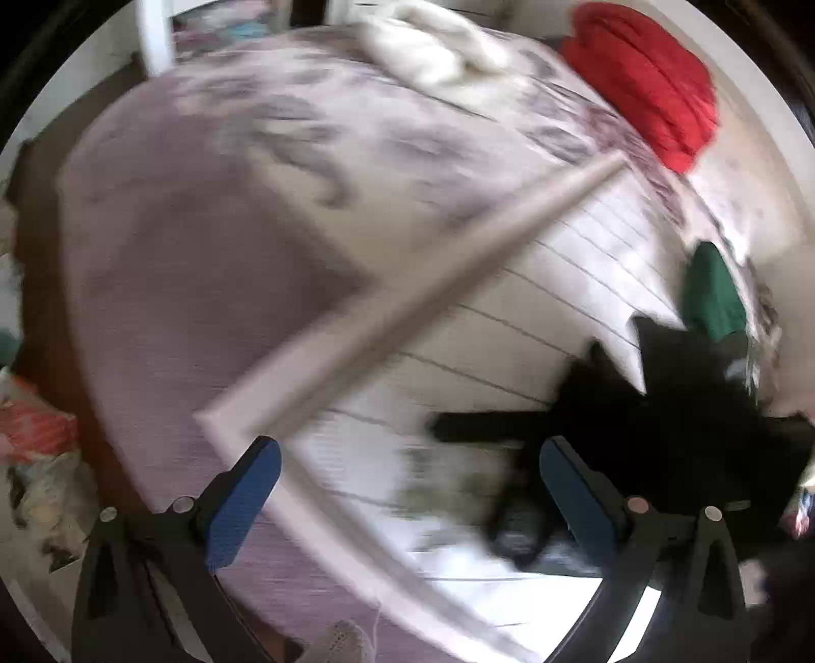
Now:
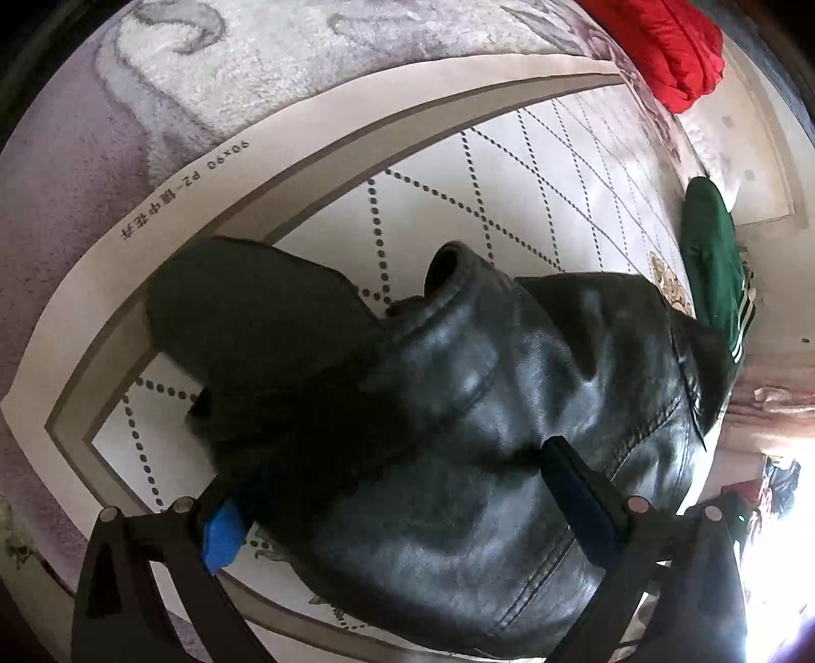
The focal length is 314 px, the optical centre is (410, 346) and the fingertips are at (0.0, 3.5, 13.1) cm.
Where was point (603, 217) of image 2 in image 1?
[598, 308]
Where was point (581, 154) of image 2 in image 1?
[581, 264]
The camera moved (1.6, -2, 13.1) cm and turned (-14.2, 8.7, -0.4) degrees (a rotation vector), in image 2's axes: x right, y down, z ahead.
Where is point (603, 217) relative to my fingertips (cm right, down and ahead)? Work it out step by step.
Same point in image 1: (598, 308)
Lens distortion: too large to triangulate
Estimated depth: about 21.1 cm
Right of the camera: about 16.3 cm
Down from the camera: about -10.9 cm
From the fingertips = (right, down, depth) - fingertips = (16.3, -10.9, 21.1) - (0.0, 3.5, 13.1) = (16.3, -14.4, 8.0) cm
Would the fingertips close on that exact spot? no
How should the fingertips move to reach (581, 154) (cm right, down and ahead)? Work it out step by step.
Same point in image 1: (581, 264)
Lens distortion: too large to triangulate
Estimated depth: about 20.2 cm
Right of the camera: about 14.6 cm
Down from the camera: about -16.4 cm
From the fingertips = (right, down, depth) - fingertips = (14.6, -16.4, 20.2) - (0.0, 3.5, 13.1) = (14.6, -19.9, 7.1) cm
Would the fingertips close on that exact spot? no
